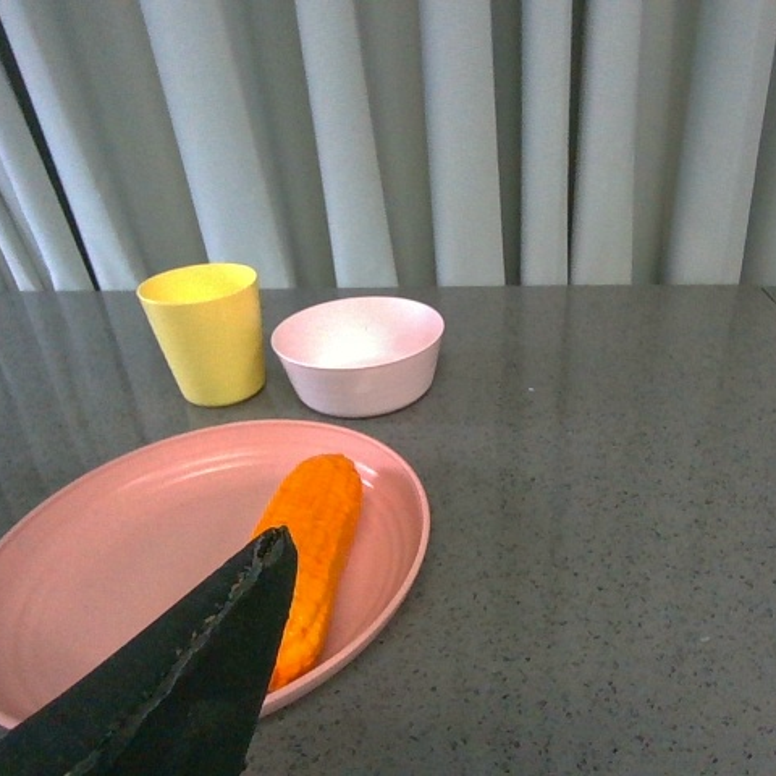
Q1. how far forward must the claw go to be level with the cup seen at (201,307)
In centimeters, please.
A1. The cup seen at (201,307) is 30.0 centimeters ahead.

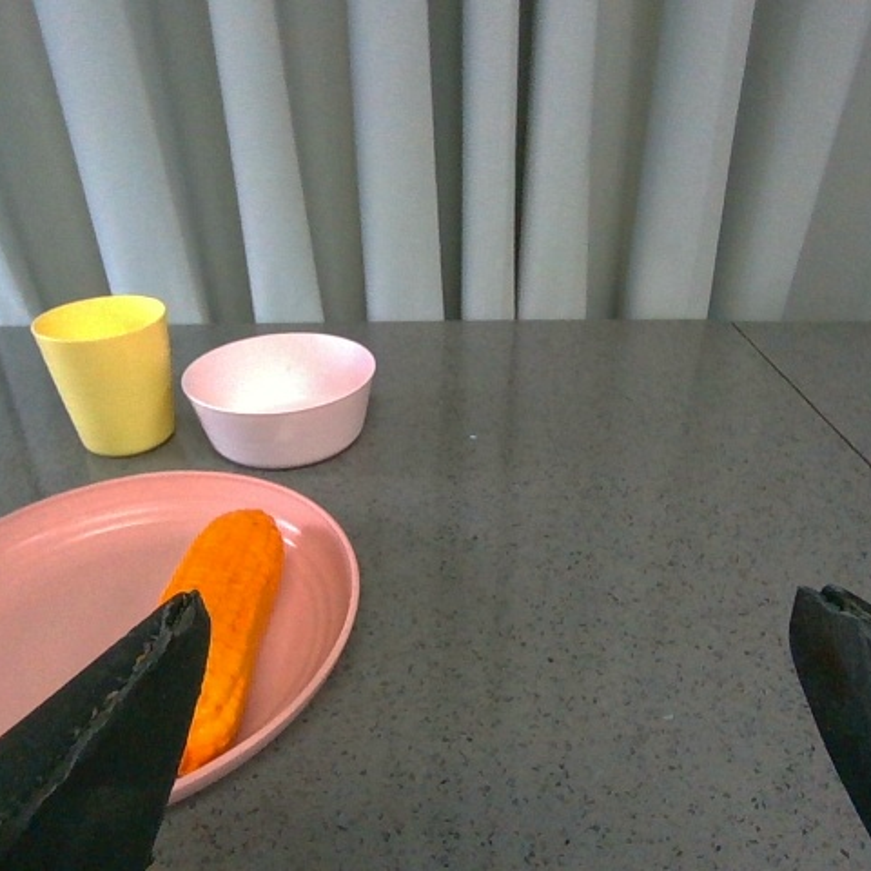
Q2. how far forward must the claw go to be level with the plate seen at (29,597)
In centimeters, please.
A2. The plate seen at (29,597) is 17.6 centimeters ahead.

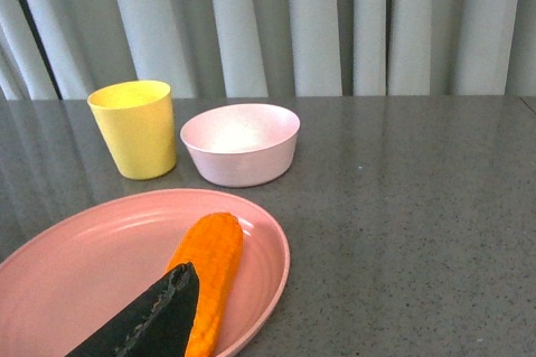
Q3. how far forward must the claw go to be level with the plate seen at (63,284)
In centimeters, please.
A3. The plate seen at (63,284) is 15.7 centimeters ahead.

